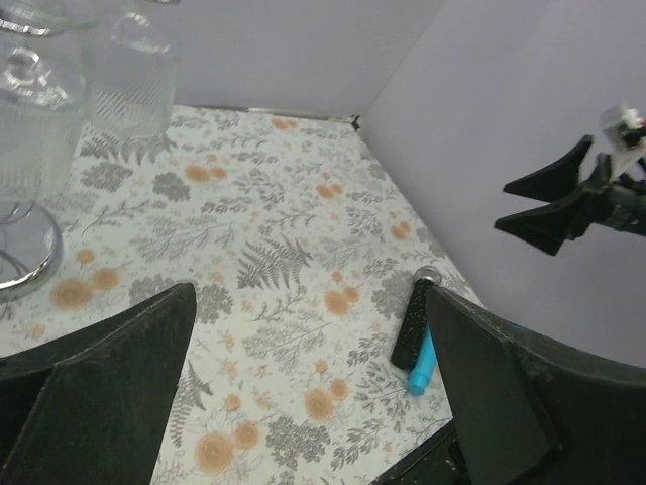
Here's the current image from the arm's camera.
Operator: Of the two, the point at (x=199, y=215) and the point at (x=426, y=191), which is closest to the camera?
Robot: the point at (x=199, y=215)
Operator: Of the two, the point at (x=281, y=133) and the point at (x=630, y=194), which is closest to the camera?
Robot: the point at (x=630, y=194)
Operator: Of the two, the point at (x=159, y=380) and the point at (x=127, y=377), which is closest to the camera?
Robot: the point at (x=127, y=377)
